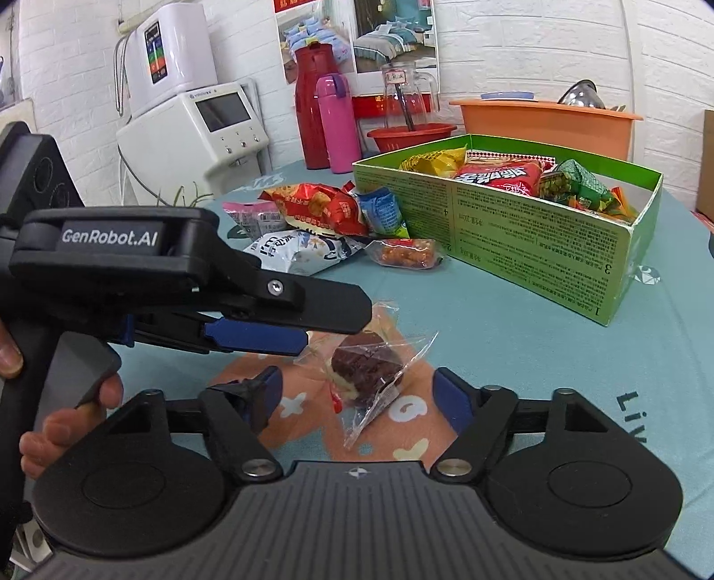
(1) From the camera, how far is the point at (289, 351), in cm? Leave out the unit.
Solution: 18
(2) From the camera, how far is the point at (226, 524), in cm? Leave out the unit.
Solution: 4
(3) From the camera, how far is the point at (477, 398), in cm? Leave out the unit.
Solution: 10
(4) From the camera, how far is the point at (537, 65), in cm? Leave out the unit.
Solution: 50
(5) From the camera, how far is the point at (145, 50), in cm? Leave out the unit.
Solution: 57
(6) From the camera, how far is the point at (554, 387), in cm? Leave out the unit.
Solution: 15
